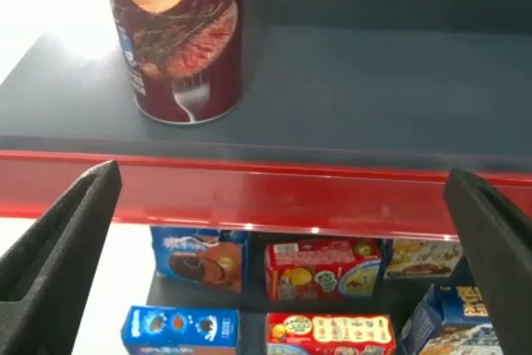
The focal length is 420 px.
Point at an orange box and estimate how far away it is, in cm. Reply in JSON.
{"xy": [323, 344], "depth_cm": 47.3}
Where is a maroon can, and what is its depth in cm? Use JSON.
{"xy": [176, 5], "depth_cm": 18.9}
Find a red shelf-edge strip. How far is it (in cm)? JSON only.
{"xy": [297, 198], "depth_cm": 22.7}
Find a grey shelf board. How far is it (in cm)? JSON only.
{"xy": [422, 68], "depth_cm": 26.8}
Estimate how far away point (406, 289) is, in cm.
59.9
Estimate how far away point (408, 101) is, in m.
0.247
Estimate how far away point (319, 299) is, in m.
0.582
